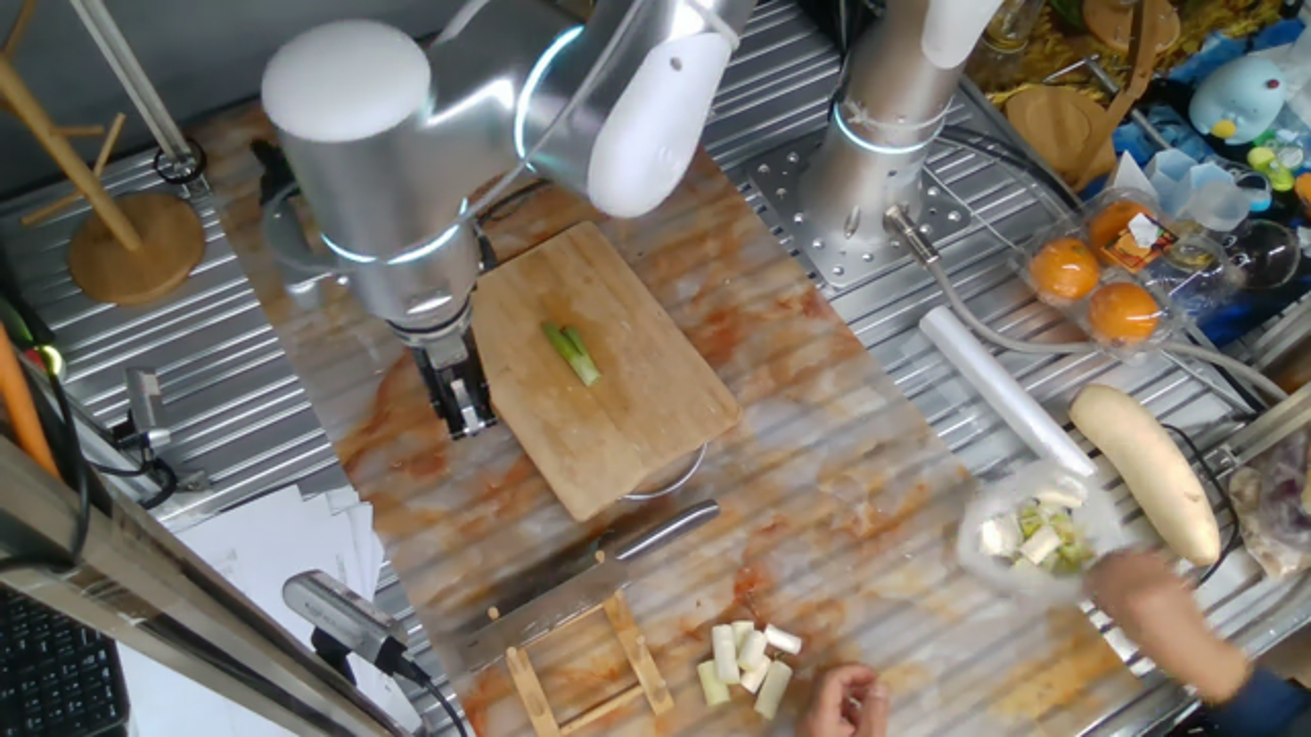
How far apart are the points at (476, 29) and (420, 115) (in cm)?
7.1
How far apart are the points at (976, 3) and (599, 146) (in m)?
0.515
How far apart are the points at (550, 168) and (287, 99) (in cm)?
16.1
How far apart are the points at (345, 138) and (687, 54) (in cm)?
20.4
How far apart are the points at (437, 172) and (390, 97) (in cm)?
7.1
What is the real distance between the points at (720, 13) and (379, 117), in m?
0.208
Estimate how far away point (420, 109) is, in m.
0.544
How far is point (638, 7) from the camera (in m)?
0.559
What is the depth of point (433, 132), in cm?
56.1
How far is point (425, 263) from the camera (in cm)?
64.0
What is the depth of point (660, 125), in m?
0.566
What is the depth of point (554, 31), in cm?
58.6
